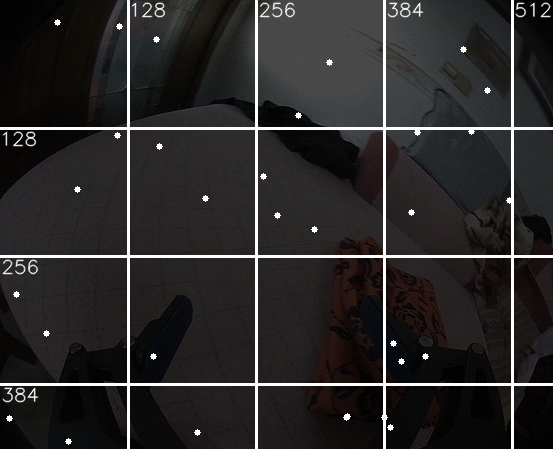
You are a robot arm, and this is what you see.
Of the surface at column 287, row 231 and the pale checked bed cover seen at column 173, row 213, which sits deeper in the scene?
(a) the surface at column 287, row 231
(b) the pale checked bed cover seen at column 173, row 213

a

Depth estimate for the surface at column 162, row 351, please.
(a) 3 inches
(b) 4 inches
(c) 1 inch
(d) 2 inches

a

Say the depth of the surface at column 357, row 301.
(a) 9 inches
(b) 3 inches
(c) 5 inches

a

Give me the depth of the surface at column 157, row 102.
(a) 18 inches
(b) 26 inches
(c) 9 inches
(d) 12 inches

b

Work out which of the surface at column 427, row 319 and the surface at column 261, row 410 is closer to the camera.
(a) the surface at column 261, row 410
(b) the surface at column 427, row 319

a

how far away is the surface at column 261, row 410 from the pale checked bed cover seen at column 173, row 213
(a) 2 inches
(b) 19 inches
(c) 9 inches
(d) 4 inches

c

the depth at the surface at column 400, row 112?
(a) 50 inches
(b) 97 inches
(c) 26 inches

c

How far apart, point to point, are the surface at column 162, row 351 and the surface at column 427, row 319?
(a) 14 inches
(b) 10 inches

a

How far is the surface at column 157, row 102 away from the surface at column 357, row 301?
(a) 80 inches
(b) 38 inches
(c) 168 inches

b

